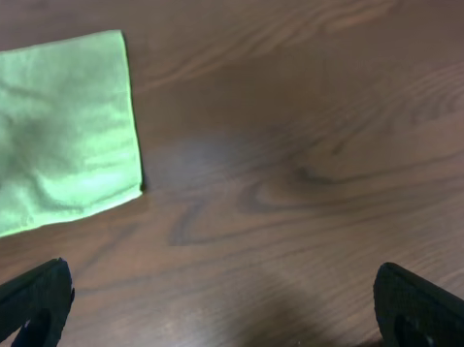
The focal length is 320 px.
Along the gripper's forward direction, how far do the fingertips have left to the cloth near (35, 142) in centimetres?
Answer: Approximately 33.4 cm.
Should the hand be moved left or right to match up with the cloth near (35, 142)?
Answer: Should be left.
